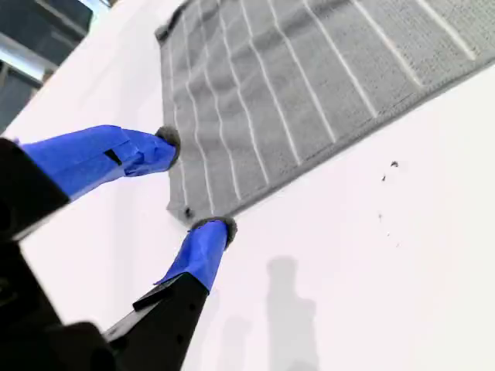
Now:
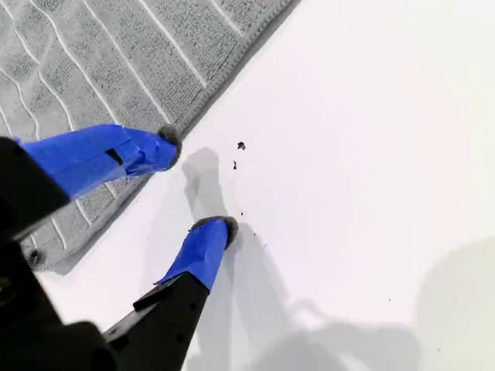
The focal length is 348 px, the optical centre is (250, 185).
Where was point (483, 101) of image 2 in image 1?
out of view
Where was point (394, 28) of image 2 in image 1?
out of view
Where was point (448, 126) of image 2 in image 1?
out of view
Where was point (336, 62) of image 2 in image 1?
out of view
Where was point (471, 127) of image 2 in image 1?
out of view
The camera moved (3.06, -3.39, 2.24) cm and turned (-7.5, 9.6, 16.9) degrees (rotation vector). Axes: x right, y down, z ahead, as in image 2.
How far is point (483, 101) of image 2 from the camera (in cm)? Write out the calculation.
Same point in image 1: out of view, so can't triangulate
Depth ≈ 11.2 cm
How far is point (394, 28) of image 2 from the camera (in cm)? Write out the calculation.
Same point in image 1: out of view, so can't triangulate
Depth ≈ 12.4 cm
